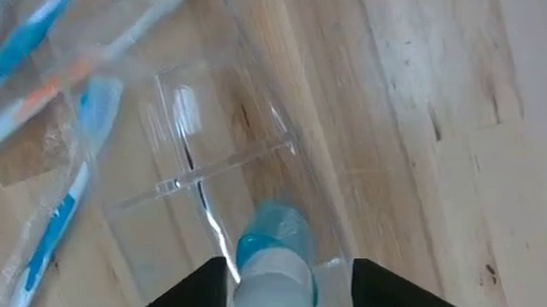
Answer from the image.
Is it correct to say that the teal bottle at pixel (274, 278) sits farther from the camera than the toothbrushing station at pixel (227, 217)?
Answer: no
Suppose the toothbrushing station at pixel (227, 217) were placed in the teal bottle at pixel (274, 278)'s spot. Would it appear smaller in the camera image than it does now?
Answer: no
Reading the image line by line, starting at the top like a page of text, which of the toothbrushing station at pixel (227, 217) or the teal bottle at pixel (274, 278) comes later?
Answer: the teal bottle
